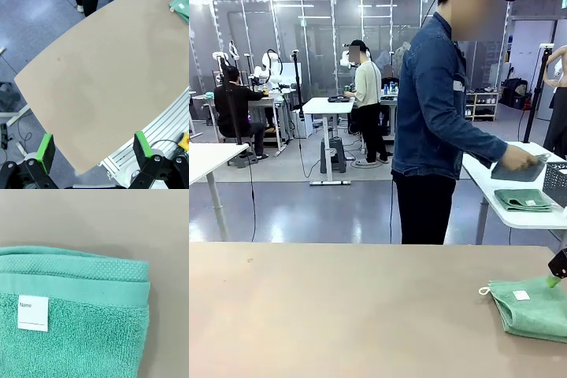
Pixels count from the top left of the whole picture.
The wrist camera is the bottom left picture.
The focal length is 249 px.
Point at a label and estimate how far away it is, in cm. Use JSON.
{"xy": [33, 313], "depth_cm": 21.7}
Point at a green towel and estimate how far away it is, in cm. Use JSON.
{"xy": [59, 354], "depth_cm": 21.2}
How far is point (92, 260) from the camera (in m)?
0.195
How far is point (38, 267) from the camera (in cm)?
22.0
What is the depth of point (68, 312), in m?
0.206
